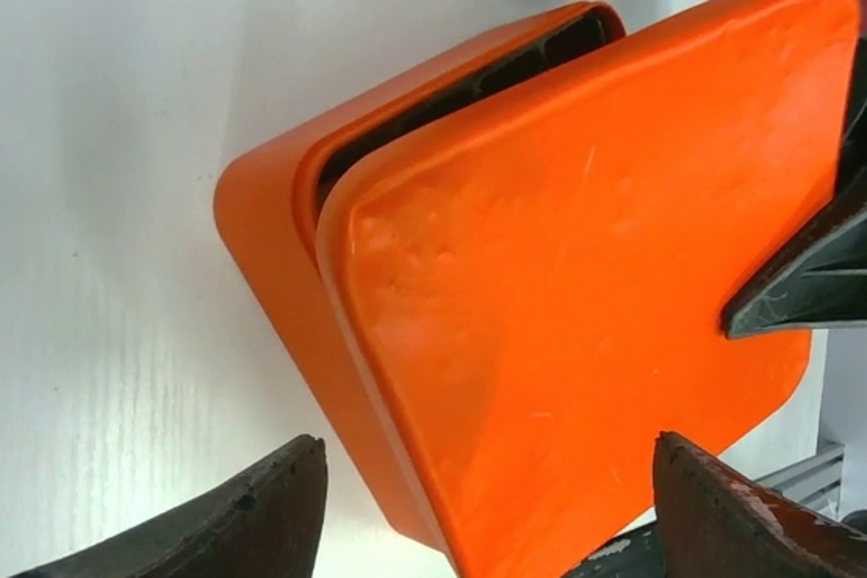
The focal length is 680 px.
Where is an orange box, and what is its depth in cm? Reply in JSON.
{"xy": [501, 234], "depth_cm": 17.4}
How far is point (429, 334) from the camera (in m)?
0.175
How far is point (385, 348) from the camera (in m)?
0.171
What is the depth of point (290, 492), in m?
0.121
